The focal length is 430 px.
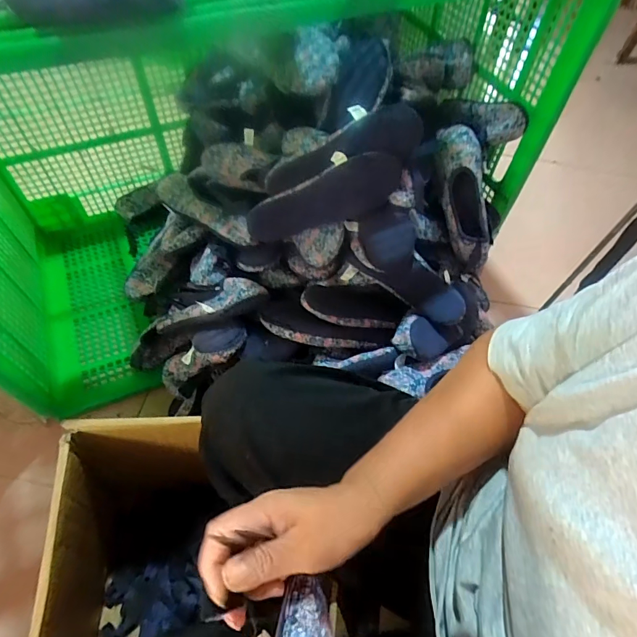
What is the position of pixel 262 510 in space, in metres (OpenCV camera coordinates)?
(-0.041, 0.139, 0.313)

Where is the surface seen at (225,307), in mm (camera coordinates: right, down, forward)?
(-157, -19, 728)

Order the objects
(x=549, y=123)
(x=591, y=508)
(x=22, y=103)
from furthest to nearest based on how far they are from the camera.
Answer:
1. (x=22, y=103)
2. (x=549, y=123)
3. (x=591, y=508)

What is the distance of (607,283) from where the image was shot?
30.4 centimetres

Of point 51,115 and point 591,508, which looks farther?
point 51,115

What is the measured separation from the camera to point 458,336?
30.41 inches

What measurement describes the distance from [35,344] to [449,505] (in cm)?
83.2

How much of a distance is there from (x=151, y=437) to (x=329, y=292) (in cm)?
36.3

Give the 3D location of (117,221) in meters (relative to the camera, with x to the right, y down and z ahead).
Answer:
(-0.531, -0.255, 1.141)

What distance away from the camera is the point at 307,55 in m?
0.808

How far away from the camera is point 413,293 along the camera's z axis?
2.378 ft

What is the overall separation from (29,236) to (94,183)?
7.95 inches

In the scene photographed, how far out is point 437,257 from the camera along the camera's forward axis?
0.876 meters

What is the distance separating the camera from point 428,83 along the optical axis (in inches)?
32.75

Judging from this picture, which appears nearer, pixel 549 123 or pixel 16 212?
pixel 549 123

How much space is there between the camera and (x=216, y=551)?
0.959 ft

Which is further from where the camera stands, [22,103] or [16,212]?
[16,212]

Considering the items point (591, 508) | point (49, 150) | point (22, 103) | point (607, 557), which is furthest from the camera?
point (49, 150)

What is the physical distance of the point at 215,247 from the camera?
79.3 cm

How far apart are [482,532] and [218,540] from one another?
220mm

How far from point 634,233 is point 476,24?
47.5 cm

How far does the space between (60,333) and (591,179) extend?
1.367m

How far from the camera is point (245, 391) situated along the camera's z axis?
0.433 m
